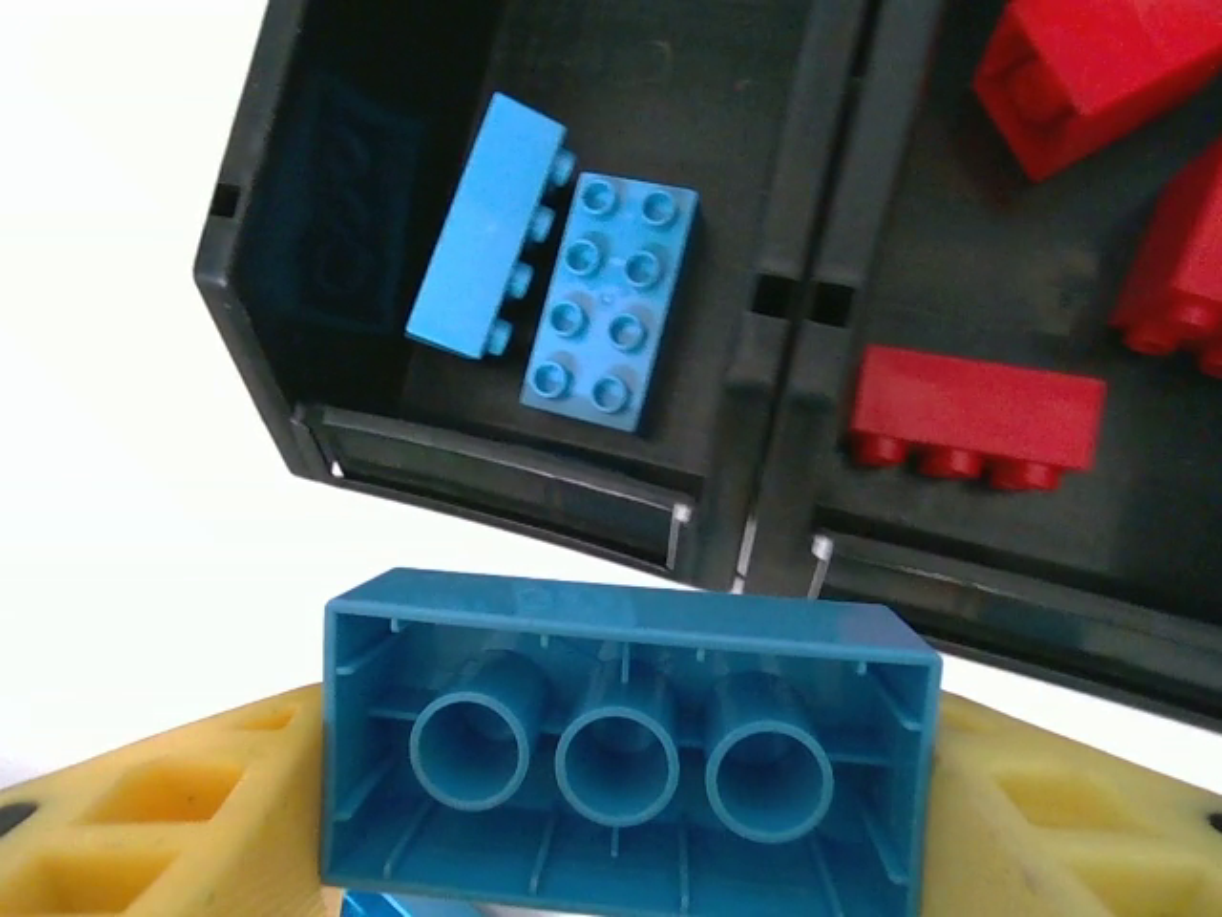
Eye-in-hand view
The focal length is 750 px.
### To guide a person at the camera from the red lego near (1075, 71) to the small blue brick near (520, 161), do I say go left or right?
Left

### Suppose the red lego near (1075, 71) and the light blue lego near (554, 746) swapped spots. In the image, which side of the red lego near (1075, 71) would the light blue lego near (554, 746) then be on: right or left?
Right

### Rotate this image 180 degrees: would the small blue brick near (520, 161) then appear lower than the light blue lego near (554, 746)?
Yes

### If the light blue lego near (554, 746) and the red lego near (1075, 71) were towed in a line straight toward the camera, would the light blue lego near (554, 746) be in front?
Yes

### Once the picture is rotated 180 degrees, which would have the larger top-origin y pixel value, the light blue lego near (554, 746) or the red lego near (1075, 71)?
The red lego

